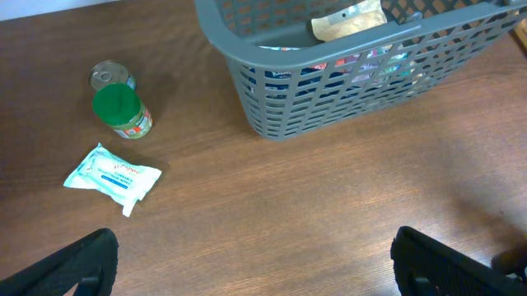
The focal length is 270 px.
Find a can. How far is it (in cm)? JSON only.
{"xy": [109, 73], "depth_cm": 49.4}
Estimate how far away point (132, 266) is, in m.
0.404
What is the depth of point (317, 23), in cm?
54.0
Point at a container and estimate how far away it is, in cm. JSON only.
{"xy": [119, 108], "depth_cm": 41.4}
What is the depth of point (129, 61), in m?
0.550
